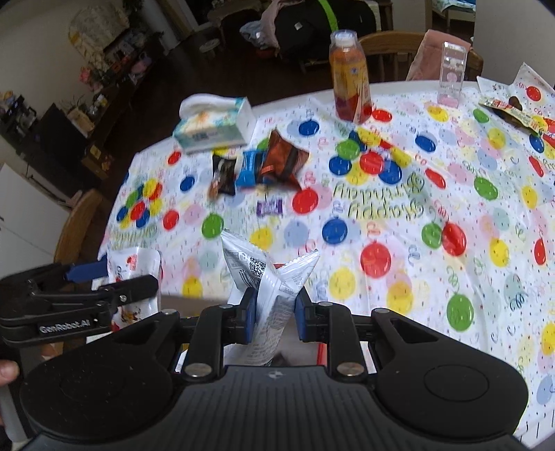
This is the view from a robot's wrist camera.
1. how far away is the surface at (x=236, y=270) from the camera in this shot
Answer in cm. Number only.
14.1
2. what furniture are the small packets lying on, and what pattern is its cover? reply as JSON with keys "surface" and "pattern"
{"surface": "table", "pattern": "multicoloured dots"}
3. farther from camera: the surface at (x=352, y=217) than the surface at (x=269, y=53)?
No.
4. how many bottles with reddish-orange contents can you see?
just one
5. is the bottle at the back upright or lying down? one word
upright
